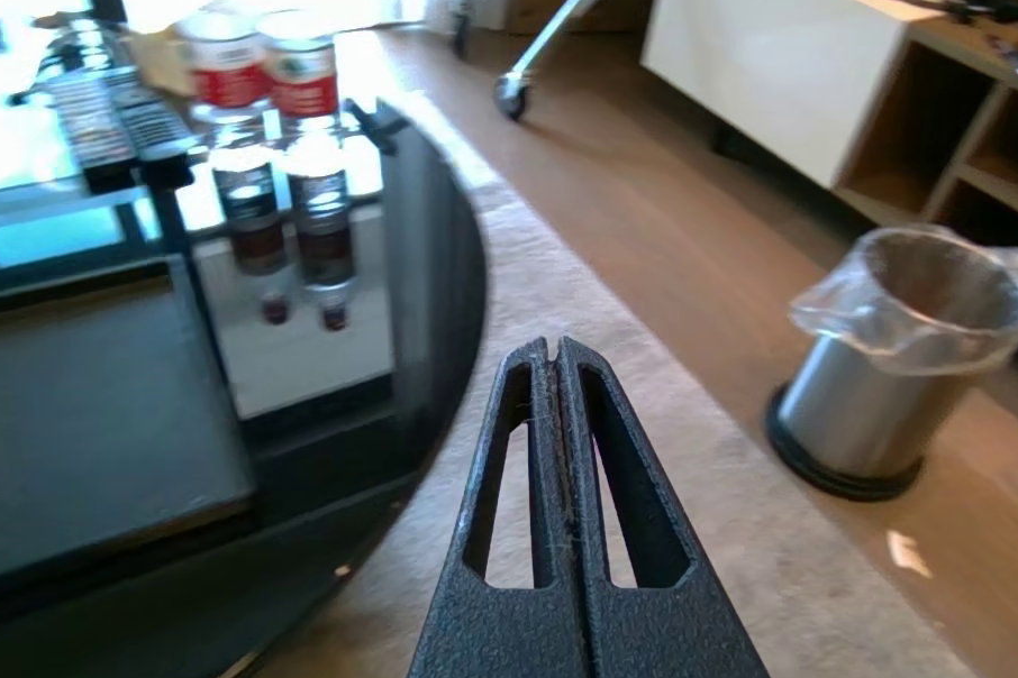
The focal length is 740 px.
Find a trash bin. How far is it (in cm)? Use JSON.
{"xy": [893, 370], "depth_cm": 77.2}
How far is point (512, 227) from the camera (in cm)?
138.1
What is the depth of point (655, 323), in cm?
122.3
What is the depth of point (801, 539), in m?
0.948
